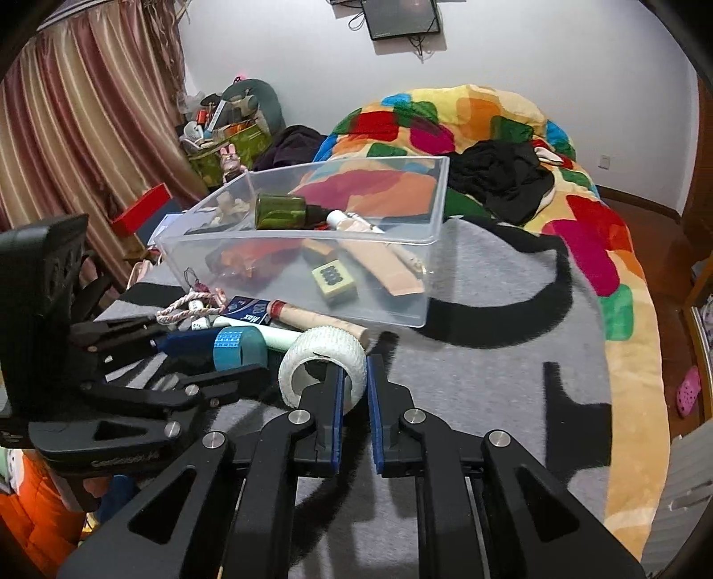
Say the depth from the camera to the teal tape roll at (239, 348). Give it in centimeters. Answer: 14.8 cm
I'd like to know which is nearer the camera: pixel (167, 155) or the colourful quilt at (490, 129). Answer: the colourful quilt at (490, 129)
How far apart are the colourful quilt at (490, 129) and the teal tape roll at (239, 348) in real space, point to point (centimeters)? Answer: 86.1 cm
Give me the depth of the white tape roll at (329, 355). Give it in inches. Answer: 4.5 in
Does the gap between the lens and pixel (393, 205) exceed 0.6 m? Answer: no
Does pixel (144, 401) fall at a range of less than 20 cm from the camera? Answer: yes
